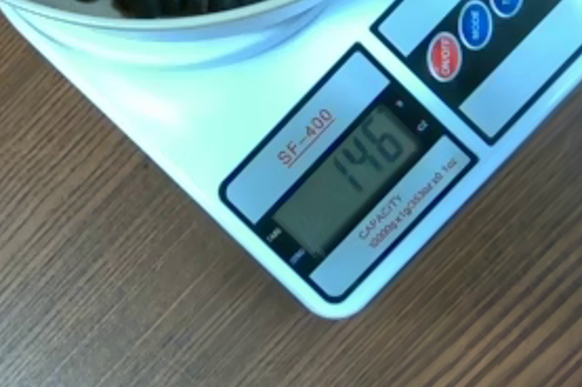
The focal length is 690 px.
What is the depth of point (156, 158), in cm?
22.5
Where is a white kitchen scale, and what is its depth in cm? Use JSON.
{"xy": [335, 137], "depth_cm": 22.3}
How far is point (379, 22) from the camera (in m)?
0.221
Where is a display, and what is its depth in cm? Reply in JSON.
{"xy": [354, 173], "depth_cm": 22.3}
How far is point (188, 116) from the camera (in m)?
0.223
